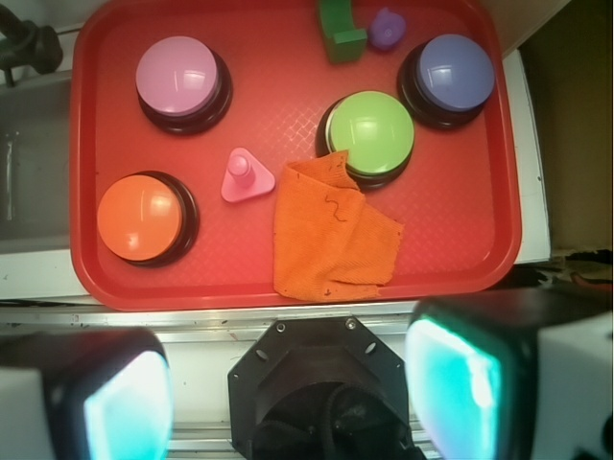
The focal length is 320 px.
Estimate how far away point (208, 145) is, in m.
0.293
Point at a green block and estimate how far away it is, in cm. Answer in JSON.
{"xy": [339, 34], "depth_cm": 28.0}
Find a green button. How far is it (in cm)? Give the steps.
Position in the image: (372, 131)
Edges: (331, 106), (407, 164)
Span in the image = √((407 − 331)² + (164 − 106)²) = 96 px
Actual span ≈ 8.1 cm
Depth = focal length × actual span ÷ span in the image = 320 × 8.1 ÷ 96 = 27.0 cm
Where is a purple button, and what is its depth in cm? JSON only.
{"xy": [454, 72], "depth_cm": 26.9}
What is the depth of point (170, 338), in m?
0.281
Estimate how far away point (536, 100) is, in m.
0.310
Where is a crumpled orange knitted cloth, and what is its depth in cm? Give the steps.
Position in the image: (326, 235)
Edges: (338, 152), (338, 300)
Span in the image = 300 − 152 = 148 px
Actual span ≈ 12.3 cm
Depth = focal length × actual span ÷ span in the image = 320 × 12.3 ÷ 148 = 26.6 cm
